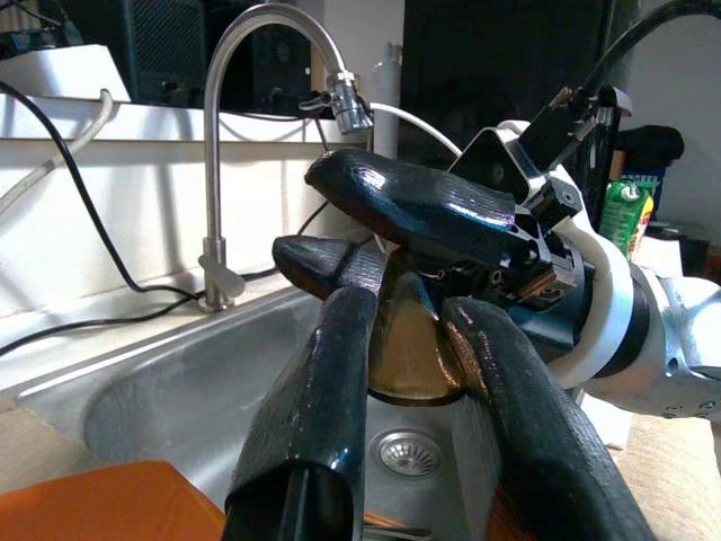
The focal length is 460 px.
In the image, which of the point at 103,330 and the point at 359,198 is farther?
the point at 103,330

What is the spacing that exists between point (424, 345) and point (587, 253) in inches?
5.00

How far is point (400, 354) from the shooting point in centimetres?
9.4

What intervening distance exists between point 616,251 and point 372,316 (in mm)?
144

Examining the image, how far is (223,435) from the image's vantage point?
0.539 meters

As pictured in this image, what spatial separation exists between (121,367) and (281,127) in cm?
38.8

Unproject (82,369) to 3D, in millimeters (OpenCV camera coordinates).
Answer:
(-260, 85, 421)

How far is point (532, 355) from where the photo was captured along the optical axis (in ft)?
0.247

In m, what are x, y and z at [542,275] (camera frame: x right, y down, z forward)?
(0.060, 0.000, 0.150)

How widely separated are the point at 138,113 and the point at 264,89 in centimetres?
23.5

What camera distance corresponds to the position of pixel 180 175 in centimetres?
55.9

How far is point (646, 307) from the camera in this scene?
186 millimetres

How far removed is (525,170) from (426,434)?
532mm

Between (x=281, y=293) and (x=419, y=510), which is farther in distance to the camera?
(x=281, y=293)

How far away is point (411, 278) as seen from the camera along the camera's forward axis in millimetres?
115

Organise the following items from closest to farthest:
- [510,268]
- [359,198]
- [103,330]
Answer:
[359,198], [510,268], [103,330]

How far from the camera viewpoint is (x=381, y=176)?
0.402 feet

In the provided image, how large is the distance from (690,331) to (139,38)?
2.069 feet

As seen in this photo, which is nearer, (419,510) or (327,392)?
(327,392)

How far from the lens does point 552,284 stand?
150mm

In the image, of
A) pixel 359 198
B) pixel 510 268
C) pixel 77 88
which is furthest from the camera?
pixel 77 88

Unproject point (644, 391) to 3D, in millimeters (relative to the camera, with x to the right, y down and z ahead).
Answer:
(121, 49, 192)

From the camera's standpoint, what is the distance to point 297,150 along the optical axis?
717 millimetres
